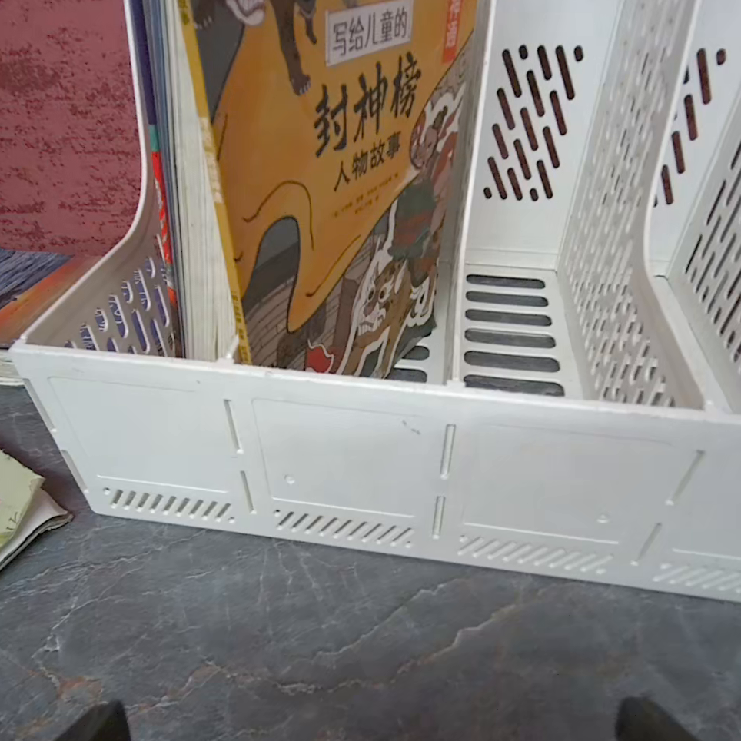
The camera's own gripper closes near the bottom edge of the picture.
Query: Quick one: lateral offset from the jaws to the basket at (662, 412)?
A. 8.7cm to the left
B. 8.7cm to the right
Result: B
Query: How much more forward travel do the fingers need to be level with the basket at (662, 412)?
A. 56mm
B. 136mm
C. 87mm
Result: C
